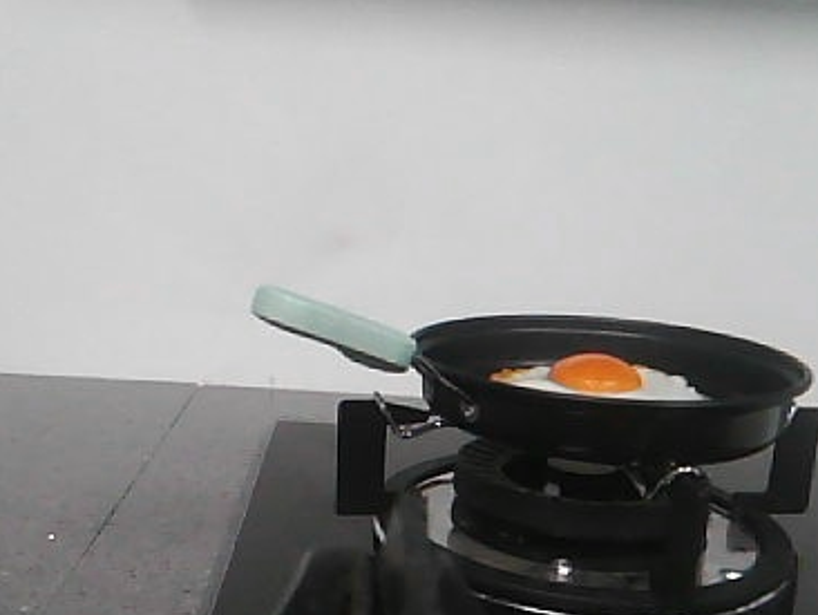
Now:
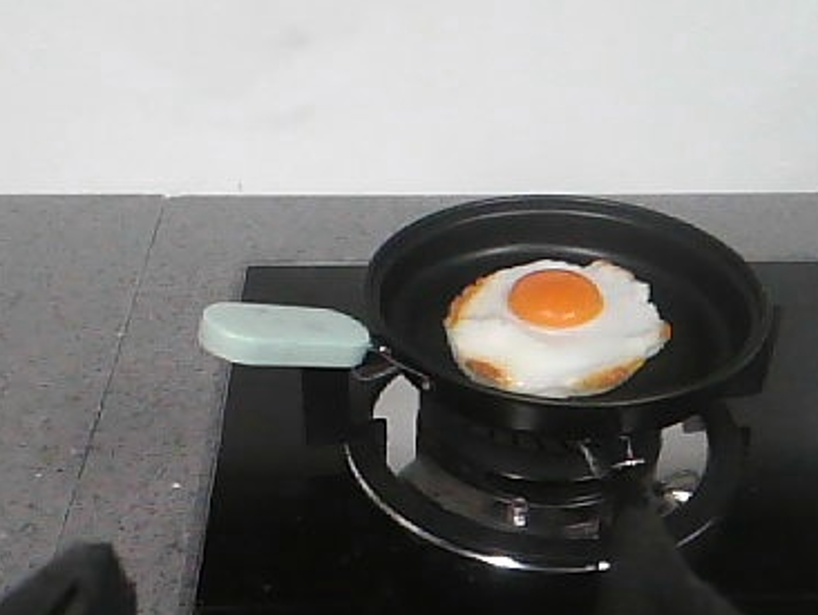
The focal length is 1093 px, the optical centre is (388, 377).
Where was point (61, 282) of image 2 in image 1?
[90, 426]
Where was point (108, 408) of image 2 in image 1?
[128, 500]
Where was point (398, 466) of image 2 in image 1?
[432, 534]
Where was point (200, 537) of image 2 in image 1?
[218, 576]
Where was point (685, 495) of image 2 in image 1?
[736, 575]
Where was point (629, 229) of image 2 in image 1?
[662, 341]
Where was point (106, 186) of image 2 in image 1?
[142, 373]
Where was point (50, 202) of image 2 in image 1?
[86, 382]
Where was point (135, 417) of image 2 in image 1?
[155, 508]
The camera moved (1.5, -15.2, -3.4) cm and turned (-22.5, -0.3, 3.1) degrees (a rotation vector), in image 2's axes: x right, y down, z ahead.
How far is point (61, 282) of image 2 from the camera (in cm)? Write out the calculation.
Match in image 1: (90, 426)
Lens distortion: small
Corrected for the turn = (90, 426) rotated by (22.5, 0.3, -3.1) degrees = (70, -1)
Parallax in y = -1 - 282 = -283 px
Pixels from centre = -1 - 377 = -378 px
Depth = (focal length · move down - pixels from centre · move ahead) / parallax = (1093 · (-15.2) - (-378) · (-3.4)) / (-283) = (-16613.6 - 1285.2) / (-283) = -17898.8 / (-283) = 63.2 cm
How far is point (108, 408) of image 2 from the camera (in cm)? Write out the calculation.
Match in image 1: (128, 500)
Lens distortion: small
Corrected for the turn = (128, 500) rotated by (22.5, 0.3, -3.1) degrees = (121, 77)
Parallax in y = 77 - 408 = -331 px
Pixels from centre = 77 - 377 = -300 px
Depth = (focal length · move down - pixels from centre · move ahead) / parallax = (1093 · (-15.2) - (-300) · (-3.4)) / (-331) = (-16613.6 - 1020) / (-331) = -17633.6 / (-331) = 53.3 cm
